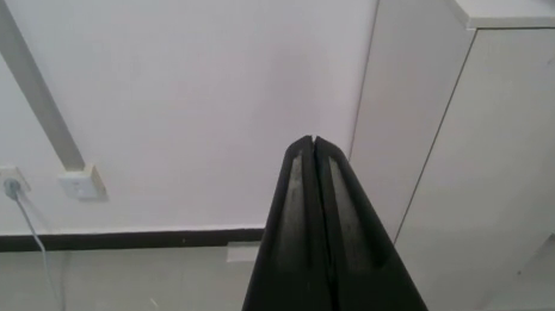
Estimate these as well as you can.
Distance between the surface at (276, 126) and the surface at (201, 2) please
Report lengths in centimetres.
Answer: 27.6 cm.
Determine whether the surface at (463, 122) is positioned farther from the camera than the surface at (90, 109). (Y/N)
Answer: N.
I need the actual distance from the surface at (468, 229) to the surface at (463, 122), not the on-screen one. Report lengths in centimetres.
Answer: 22.4 cm.
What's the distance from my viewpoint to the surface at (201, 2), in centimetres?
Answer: 60.3 cm.
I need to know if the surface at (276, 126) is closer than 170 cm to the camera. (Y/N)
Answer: Y.
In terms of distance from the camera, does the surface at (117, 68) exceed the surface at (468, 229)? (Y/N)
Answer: Y.
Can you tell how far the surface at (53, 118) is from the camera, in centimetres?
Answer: 73.2 cm.
